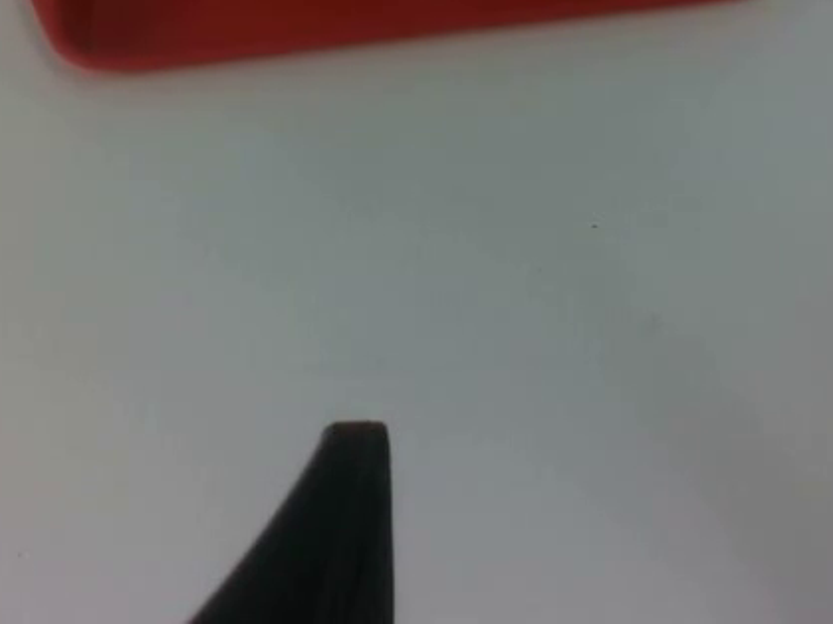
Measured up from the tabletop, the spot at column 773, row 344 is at zero centimetres.
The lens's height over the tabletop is forty centimetres.
